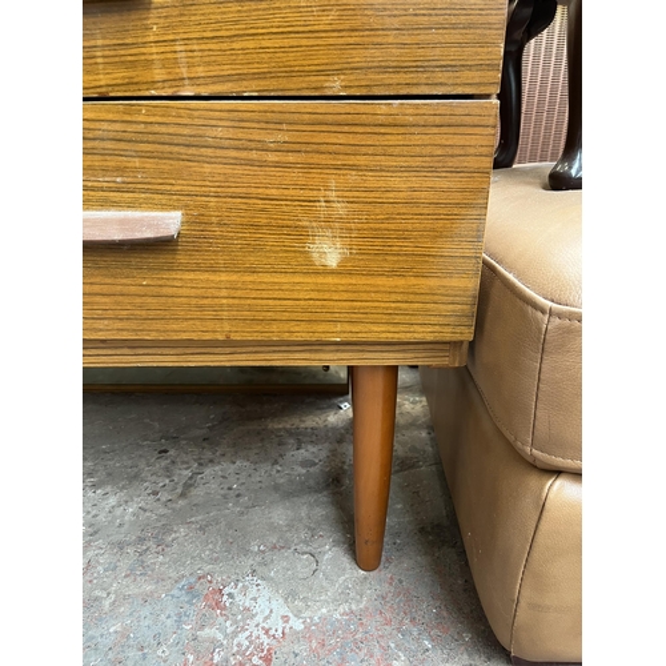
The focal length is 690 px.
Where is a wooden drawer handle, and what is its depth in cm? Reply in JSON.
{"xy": [129, 227], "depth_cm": 51.1}
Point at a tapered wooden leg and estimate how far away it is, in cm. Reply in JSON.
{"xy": [373, 456], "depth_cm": 64.4}
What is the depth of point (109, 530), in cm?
76.0
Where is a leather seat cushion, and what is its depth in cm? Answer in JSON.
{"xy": [532, 316], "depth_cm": 48.3}
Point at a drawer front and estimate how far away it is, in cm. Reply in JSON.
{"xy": [288, 220], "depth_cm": 51.9}
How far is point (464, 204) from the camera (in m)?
0.517
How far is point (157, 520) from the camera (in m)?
0.776
